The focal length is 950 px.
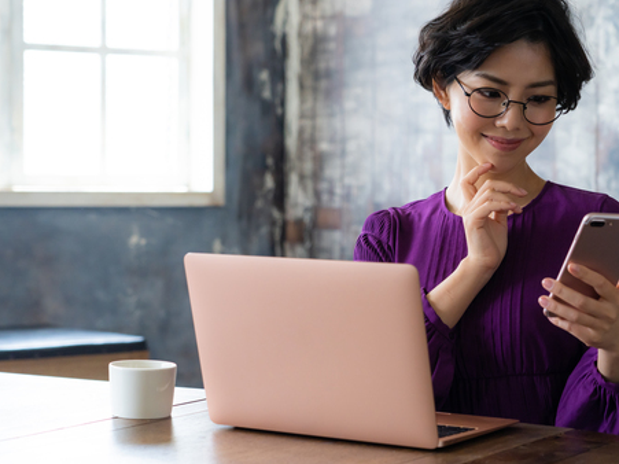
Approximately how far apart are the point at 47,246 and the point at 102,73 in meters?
0.76

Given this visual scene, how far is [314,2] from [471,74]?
2.69 metres

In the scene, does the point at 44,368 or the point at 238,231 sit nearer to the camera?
the point at 44,368

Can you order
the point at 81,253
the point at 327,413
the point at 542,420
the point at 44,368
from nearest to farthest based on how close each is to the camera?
the point at 327,413 → the point at 542,420 → the point at 44,368 → the point at 81,253

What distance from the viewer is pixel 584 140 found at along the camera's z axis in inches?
131

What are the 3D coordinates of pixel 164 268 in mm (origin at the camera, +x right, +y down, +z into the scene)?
(-612, 153, 3995)

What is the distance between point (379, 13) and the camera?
3.99 m

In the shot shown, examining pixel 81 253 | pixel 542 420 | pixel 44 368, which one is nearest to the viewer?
pixel 542 420

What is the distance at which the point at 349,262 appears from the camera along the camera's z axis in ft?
3.90

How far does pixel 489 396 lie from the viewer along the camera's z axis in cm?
164

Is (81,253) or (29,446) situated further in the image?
(81,253)

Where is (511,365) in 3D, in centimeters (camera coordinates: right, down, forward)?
(35, 23, 164)

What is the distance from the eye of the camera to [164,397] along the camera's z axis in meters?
1.43

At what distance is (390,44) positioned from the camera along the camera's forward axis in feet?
13.0

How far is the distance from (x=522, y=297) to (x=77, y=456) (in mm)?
815

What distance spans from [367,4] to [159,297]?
153 centimetres

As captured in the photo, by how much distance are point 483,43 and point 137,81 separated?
2619 mm

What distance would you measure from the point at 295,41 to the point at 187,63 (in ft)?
1.70

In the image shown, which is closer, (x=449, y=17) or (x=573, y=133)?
(x=449, y=17)

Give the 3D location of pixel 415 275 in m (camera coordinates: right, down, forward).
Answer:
(0.13, 0.05, 1.14)

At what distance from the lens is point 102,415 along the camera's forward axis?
4.75 feet

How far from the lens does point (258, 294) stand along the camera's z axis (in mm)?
1269

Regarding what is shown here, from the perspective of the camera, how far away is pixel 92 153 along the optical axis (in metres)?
3.91
